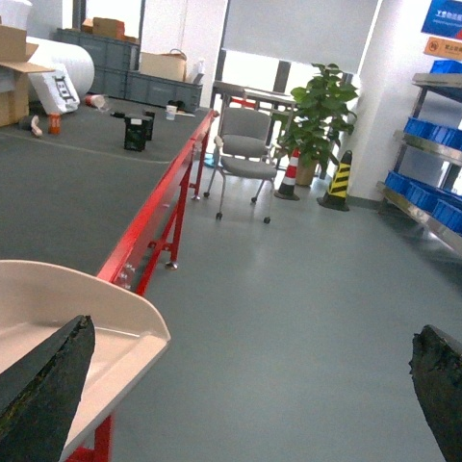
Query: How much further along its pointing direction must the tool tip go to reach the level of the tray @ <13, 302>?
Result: About 18.0 centimetres along the axis.
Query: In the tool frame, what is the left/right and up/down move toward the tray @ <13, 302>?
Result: Move 18.6 centimetres to the left and 14.4 centimetres down.
